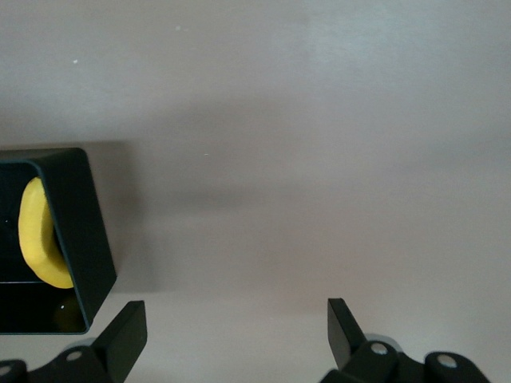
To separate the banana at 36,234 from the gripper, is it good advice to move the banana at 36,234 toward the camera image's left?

Yes

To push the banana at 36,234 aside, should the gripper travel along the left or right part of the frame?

Left

